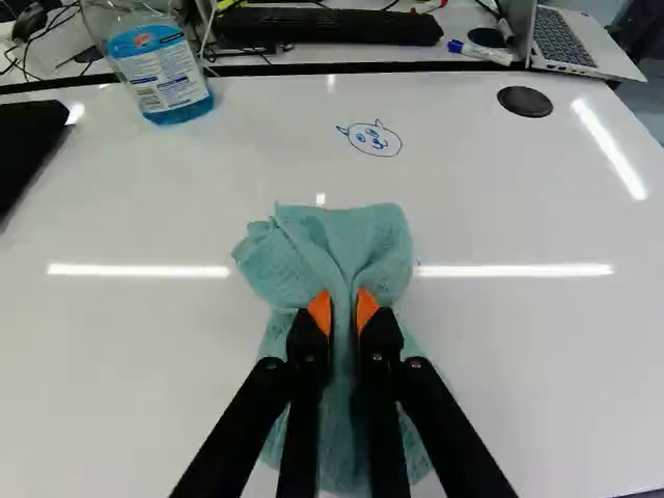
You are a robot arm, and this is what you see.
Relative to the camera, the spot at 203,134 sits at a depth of 37.6 cm.
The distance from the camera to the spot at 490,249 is 28.2 cm.
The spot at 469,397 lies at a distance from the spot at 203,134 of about 47.6 cm.
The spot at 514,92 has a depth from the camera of 42.0 cm.
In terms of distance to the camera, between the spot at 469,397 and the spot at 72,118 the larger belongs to the spot at 72,118.
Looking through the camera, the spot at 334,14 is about 49.2 cm away.
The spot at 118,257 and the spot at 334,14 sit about 58.9 cm from each other.
